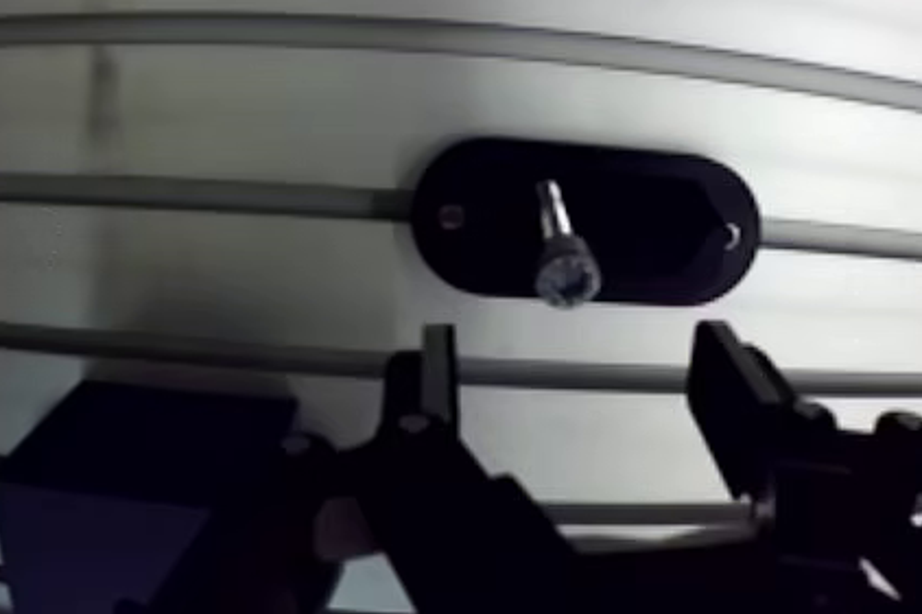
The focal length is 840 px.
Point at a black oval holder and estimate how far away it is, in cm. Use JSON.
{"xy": [671, 226], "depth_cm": 23.8}
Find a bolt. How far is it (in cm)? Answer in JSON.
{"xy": [562, 248], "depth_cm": 19.8}
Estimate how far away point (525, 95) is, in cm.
23.8
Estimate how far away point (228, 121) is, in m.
0.239
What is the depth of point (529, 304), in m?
0.253
